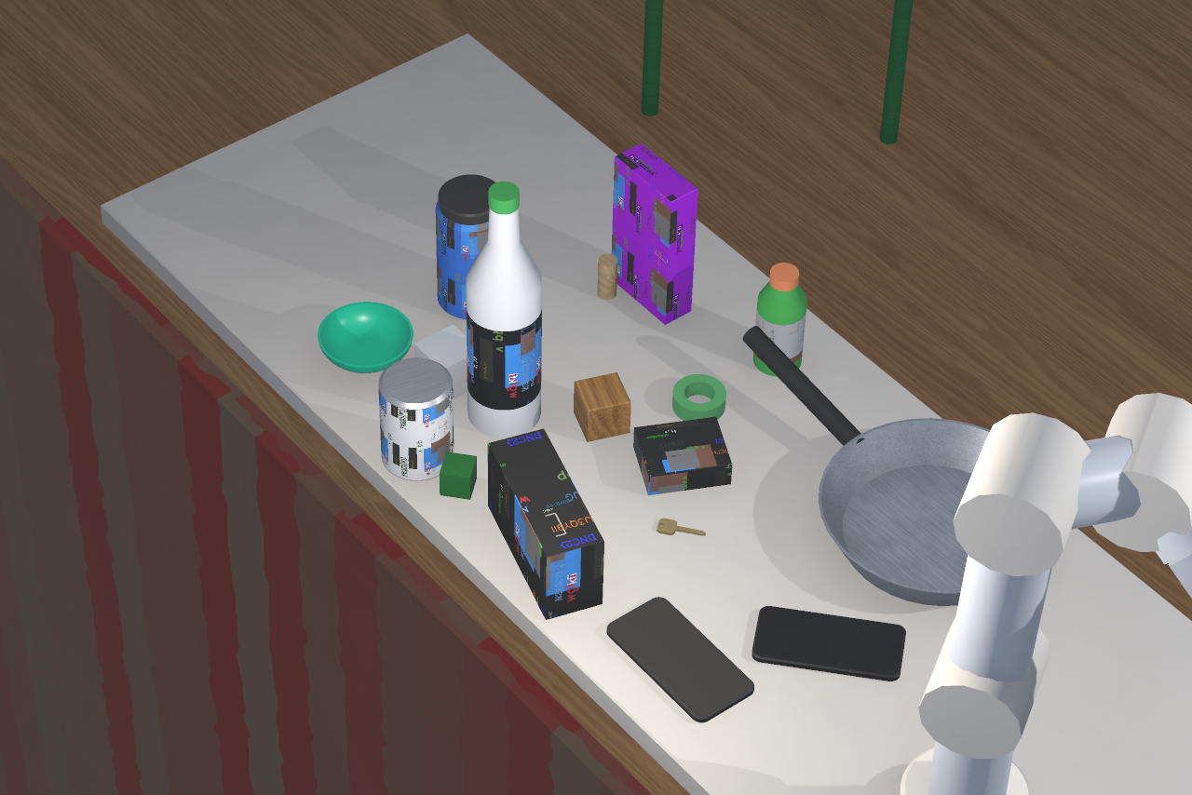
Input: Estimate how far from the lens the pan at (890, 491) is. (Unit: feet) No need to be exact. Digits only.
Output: 10
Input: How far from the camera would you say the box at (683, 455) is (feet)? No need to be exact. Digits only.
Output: 10
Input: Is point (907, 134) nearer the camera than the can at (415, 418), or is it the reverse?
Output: can at (415, 418)
